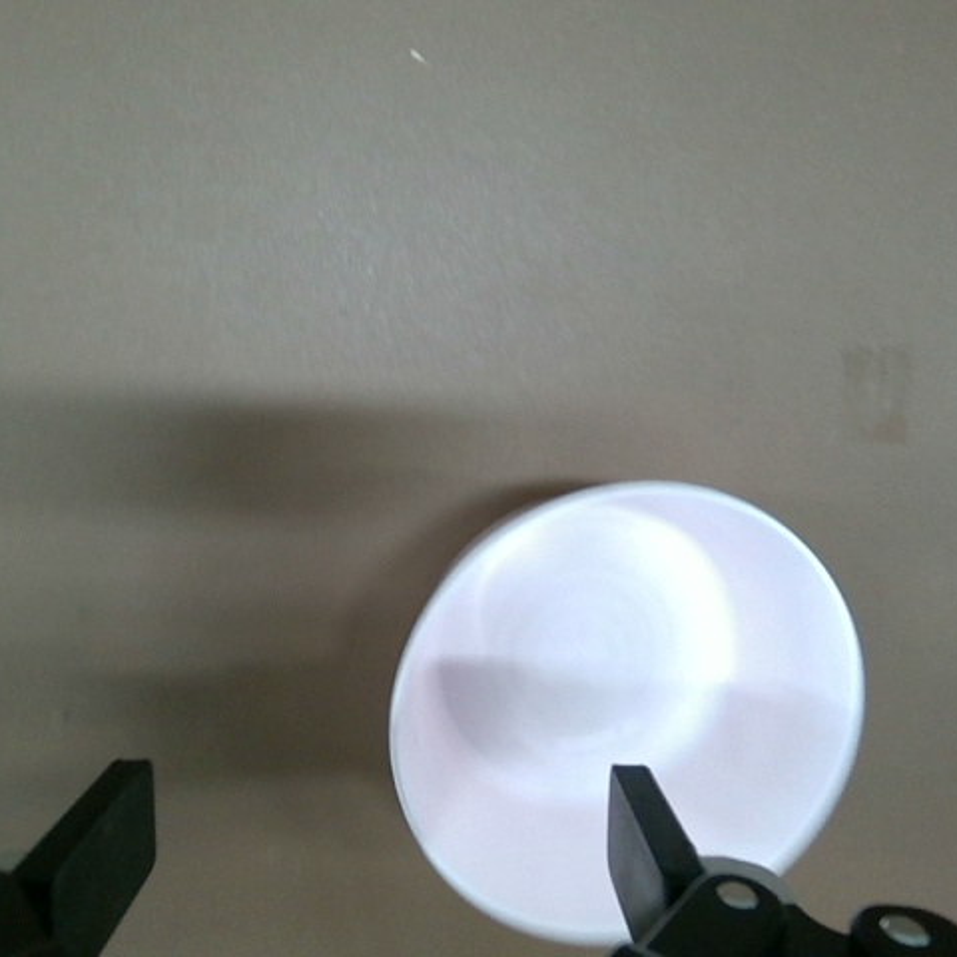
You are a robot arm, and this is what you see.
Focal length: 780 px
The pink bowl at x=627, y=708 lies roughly 7.6 cm from the fingertips.
